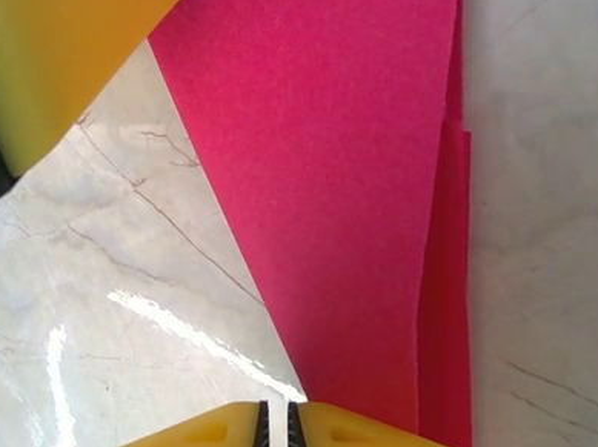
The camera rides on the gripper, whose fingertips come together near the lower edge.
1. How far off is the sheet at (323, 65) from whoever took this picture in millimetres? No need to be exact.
~74 mm.
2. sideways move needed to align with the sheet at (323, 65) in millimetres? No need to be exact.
Right: 5 mm.
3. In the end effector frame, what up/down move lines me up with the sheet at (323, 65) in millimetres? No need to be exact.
Up: 55 mm.
